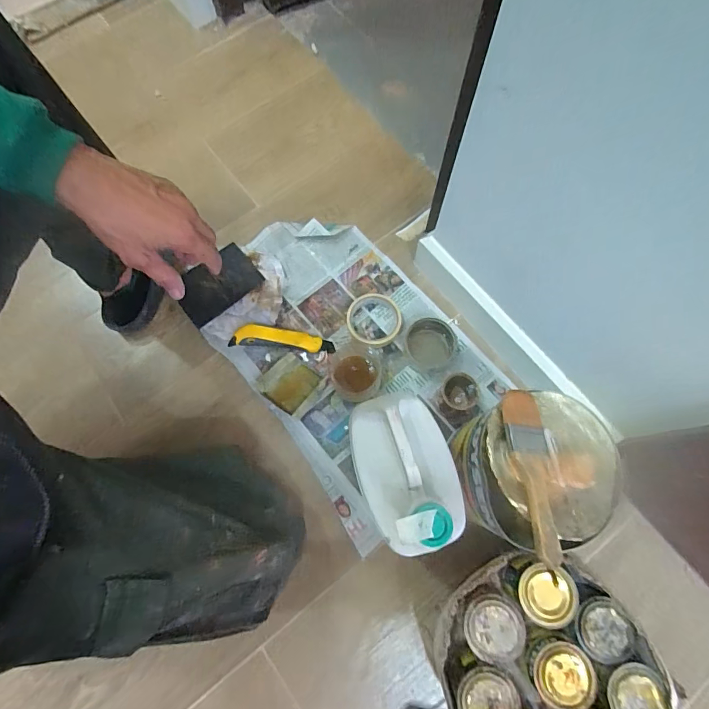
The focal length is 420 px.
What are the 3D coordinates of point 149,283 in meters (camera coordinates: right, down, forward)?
(-0.340, -0.117, 0.689)

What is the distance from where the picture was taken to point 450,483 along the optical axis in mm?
454

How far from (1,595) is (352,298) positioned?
1.816ft

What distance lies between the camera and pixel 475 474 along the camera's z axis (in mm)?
474

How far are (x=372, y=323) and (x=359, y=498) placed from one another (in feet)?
0.93

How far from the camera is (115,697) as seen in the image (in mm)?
569

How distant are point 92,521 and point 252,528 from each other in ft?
0.53

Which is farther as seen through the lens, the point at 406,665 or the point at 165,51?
the point at 165,51

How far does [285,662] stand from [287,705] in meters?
0.05

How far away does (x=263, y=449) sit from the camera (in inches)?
25.63

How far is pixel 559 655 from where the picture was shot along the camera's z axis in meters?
0.49

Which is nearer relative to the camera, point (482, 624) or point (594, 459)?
point (594, 459)

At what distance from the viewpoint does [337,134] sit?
32.00 inches

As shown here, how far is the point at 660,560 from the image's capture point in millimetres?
611

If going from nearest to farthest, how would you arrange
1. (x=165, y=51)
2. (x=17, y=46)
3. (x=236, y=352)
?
1. (x=17, y=46)
2. (x=236, y=352)
3. (x=165, y=51)

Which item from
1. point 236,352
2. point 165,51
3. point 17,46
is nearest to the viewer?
point 17,46

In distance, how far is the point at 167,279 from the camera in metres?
0.39

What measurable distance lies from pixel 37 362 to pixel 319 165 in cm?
59.5

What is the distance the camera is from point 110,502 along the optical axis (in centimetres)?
42.6

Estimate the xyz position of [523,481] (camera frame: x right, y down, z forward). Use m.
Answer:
(0.163, 0.123, 0.402)

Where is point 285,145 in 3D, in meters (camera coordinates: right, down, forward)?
(-0.132, -0.399, 0.795)

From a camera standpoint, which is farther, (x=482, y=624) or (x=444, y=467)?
(x=482, y=624)

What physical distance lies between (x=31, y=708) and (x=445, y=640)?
57.6 centimetres
